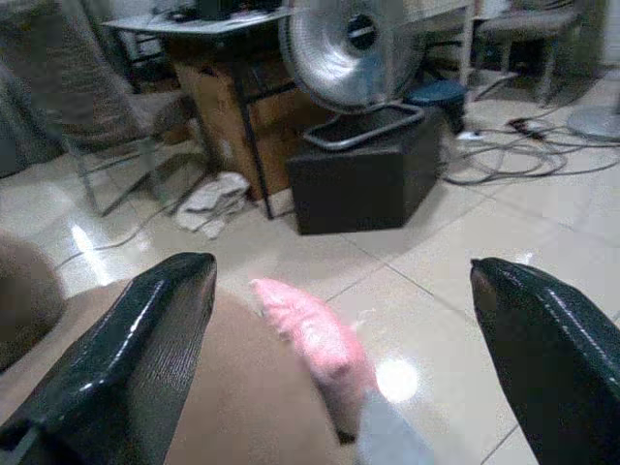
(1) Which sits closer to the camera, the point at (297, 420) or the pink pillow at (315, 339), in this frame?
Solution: the point at (297, 420)
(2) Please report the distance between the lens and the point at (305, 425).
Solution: 0.499 m
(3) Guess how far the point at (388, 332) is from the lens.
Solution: 1.003 m
